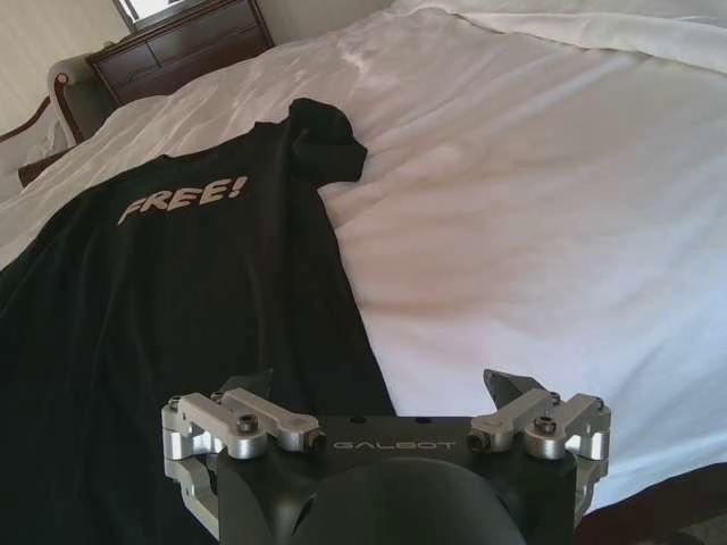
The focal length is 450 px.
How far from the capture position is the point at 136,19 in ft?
9.92

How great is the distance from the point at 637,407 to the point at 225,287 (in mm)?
315

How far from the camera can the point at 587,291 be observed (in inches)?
11.00

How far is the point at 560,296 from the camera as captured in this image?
0.28m

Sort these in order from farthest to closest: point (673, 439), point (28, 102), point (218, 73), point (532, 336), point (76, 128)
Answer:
point (28, 102)
point (76, 128)
point (218, 73)
point (673, 439)
point (532, 336)

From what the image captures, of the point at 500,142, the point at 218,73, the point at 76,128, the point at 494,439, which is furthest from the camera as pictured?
the point at 76,128

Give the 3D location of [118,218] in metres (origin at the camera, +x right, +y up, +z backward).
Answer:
(-0.300, 0.073, -0.552)

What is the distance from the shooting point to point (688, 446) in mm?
332

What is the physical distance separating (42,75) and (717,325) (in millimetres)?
4041

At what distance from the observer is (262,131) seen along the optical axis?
687 millimetres

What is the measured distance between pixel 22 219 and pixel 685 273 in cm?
94.9

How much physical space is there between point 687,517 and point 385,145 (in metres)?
0.51

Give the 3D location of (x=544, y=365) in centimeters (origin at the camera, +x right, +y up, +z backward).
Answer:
(11.7, -5.6, -27.8)

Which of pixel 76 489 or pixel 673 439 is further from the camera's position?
pixel 673 439

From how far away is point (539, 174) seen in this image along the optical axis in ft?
1.12

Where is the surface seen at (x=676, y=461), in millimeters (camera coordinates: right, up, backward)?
(246, -144, -341)

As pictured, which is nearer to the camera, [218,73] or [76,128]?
[218,73]

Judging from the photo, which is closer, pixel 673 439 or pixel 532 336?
pixel 532 336

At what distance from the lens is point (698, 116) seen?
0.33 metres

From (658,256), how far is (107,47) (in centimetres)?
334.1

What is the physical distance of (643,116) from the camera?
1.157 ft

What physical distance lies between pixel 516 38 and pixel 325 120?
29.2 centimetres

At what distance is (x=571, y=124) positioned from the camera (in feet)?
1.25
